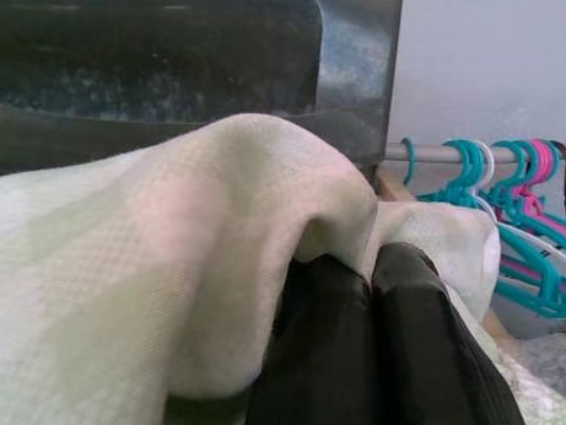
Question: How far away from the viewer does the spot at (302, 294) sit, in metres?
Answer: 0.072 metres.

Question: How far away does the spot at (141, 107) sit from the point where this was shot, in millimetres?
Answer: 367 millimetres.

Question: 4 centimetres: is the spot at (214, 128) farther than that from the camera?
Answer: Yes.

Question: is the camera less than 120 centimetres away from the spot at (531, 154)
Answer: Yes.

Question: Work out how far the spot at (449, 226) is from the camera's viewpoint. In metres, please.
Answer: 0.119 metres.

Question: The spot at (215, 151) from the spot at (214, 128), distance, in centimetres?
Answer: 0.4 centimetres.

